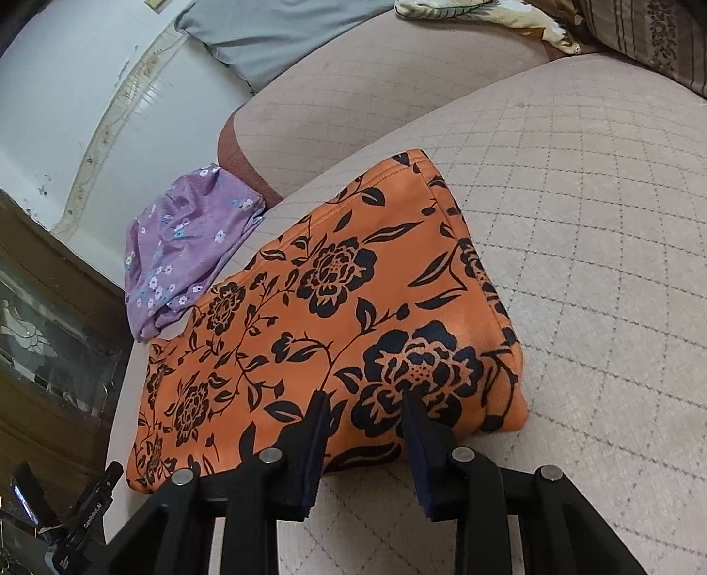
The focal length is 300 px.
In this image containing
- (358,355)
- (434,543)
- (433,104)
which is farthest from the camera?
(433,104)

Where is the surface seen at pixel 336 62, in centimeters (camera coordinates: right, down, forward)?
(-3.5, -42.4, 44.0)

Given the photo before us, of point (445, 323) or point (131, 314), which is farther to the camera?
point (131, 314)

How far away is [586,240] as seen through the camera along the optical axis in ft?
0.508

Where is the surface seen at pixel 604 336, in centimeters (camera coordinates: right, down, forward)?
(13.6, 2.2, 11.8)

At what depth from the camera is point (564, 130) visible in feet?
0.731

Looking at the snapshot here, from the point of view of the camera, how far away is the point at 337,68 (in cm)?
44.1

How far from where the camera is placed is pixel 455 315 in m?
0.153

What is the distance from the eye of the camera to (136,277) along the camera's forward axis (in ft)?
2.487

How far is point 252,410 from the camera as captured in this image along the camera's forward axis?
20.8 centimetres

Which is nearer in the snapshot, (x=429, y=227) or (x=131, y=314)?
(x=429, y=227)

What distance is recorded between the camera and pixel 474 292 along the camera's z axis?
0.154m

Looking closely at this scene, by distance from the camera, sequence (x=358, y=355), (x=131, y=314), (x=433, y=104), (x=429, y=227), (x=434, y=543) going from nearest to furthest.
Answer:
1. (x=434, y=543)
2. (x=358, y=355)
3. (x=429, y=227)
4. (x=433, y=104)
5. (x=131, y=314)

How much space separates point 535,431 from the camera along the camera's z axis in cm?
11.5

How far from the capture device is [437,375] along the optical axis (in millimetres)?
143

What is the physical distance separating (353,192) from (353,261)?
84mm

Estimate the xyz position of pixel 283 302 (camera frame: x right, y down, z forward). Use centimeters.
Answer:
(-6.5, 1.3, 27.1)

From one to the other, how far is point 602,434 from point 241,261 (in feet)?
1.668

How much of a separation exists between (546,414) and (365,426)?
99 millimetres

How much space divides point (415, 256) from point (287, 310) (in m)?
0.122

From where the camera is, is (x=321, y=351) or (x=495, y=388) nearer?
(x=495, y=388)

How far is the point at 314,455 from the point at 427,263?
14.2 cm

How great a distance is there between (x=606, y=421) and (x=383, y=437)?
0.119m
